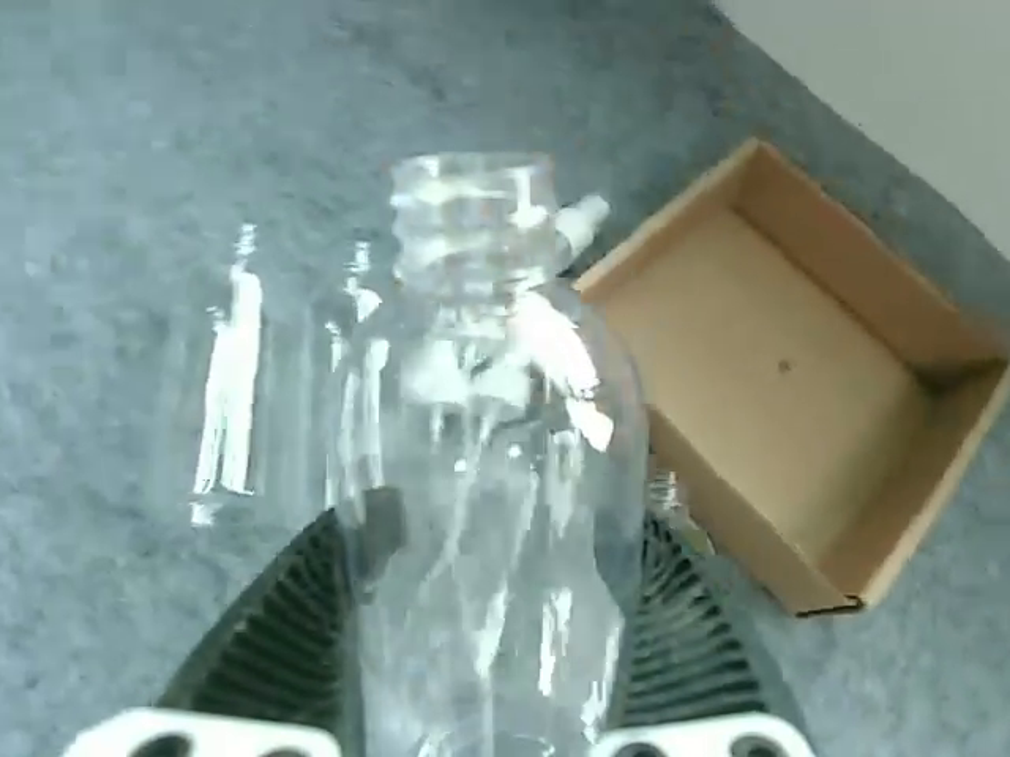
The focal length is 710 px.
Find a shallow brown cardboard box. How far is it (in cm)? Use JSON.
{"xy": [826, 395], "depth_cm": 32.8}
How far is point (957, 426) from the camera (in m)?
0.303
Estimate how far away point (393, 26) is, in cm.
36.0
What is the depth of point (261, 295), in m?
0.280
